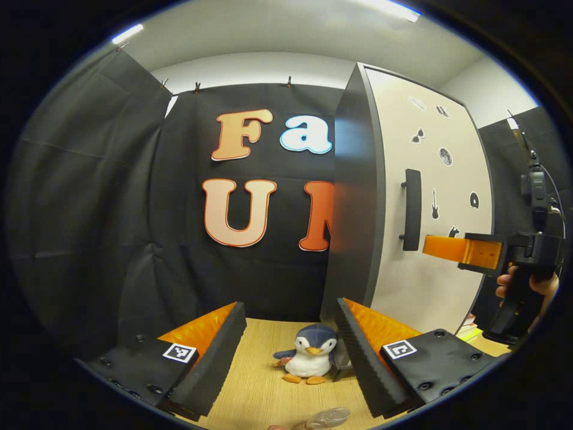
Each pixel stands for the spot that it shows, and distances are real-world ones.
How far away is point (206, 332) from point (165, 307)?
2.885ft

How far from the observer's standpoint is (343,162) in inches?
20.72

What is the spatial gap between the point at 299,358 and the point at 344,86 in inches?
54.16

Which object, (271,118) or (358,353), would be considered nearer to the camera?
(358,353)

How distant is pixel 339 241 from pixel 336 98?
2.807 feet

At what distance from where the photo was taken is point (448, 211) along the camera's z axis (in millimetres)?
261

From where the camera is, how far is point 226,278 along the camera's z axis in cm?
72.9

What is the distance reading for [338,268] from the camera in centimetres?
48.3

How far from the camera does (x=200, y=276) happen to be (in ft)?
2.422

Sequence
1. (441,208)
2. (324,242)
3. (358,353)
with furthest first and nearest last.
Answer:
(324,242) → (441,208) → (358,353)

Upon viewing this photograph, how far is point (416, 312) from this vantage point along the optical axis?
0.268 meters

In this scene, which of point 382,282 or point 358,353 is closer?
point 358,353

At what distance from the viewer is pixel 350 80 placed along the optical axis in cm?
39.7

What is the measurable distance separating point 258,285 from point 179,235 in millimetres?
422

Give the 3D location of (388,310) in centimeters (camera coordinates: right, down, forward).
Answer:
(18.6, 19.6, 27.1)

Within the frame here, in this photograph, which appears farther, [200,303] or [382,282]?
[200,303]

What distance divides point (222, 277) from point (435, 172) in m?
0.815

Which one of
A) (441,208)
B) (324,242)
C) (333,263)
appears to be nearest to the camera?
(441,208)

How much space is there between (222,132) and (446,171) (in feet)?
2.797

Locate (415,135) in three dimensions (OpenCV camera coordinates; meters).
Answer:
(0.248, -0.175, 0.276)

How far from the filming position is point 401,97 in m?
0.286

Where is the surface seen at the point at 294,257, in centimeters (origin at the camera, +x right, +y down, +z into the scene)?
(3.1, 18.6, 71.4)

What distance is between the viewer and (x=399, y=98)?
0.286m
